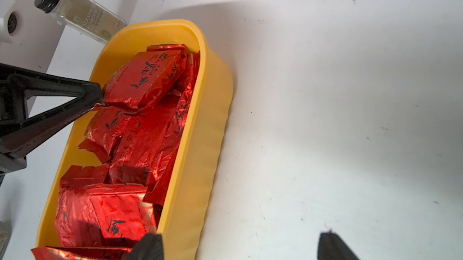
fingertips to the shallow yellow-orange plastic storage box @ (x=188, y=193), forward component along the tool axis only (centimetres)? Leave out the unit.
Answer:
8.7
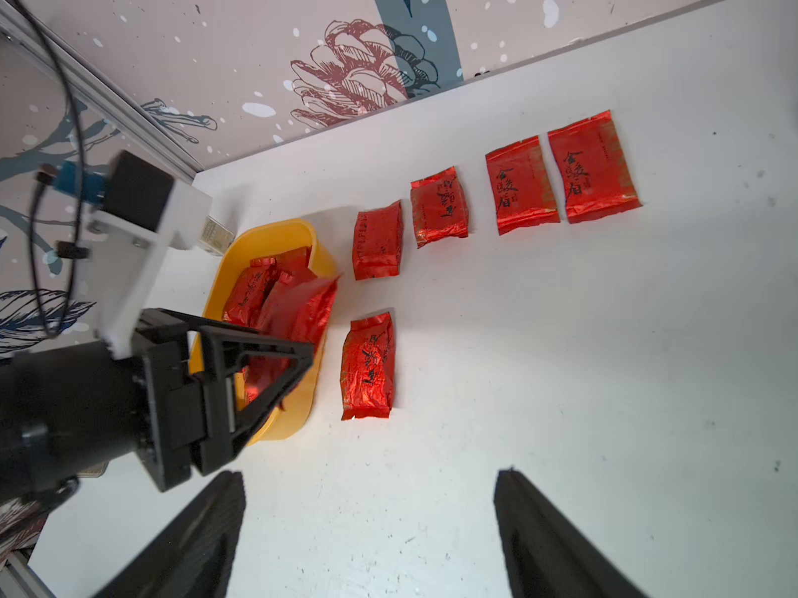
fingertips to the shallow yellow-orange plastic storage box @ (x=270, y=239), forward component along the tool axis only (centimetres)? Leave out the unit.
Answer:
36.8
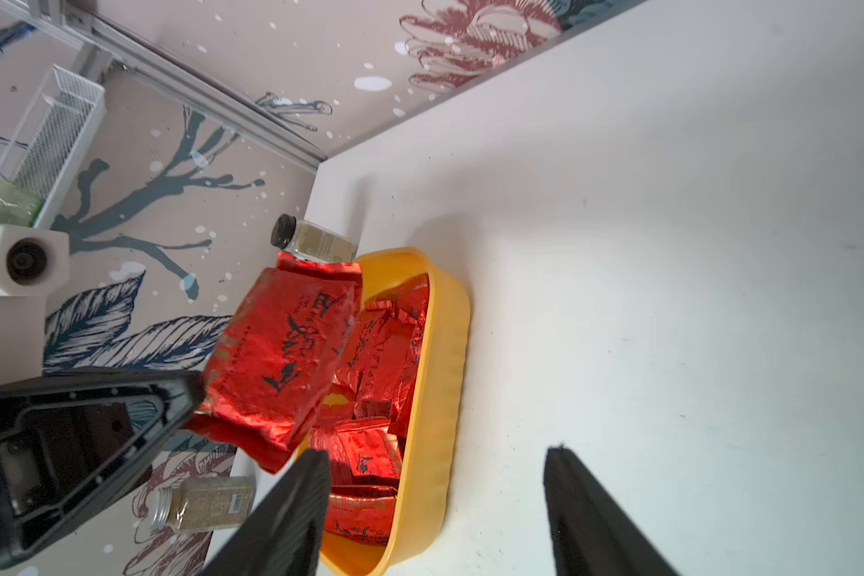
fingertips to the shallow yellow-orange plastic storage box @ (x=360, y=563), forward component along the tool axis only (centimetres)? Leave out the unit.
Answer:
9.4
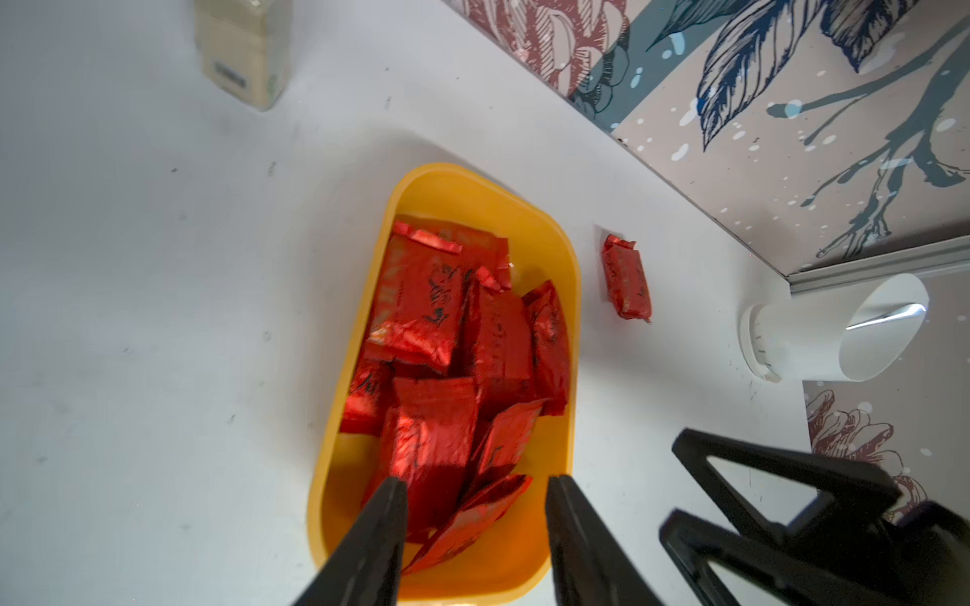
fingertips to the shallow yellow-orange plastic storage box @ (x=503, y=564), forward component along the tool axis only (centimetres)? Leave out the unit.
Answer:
6.2
